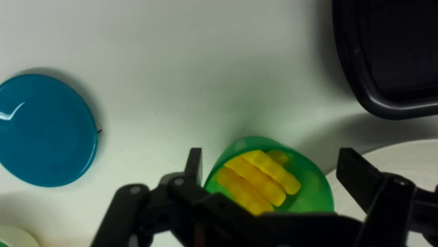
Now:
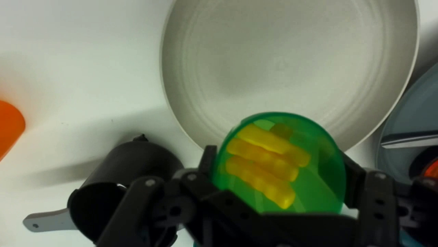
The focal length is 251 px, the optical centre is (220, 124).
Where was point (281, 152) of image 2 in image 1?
moved
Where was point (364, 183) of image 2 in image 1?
on the gripper
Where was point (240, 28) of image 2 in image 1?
hidden
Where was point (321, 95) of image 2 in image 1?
out of view
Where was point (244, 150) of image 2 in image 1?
moved
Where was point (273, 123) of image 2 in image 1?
moved
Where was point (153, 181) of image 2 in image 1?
on the gripper
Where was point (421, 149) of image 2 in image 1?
out of view
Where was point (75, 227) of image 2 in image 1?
out of view
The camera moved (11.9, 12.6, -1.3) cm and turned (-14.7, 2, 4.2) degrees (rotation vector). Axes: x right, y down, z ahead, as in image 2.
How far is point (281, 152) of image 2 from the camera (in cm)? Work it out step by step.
Match in image 1: it moved, so can't triangulate
Estimated depth ≈ 15.9 cm
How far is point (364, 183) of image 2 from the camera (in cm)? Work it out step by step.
Match in image 1: it moves with the camera, so can't triangulate
Estimated depth ≈ 11.2 cm
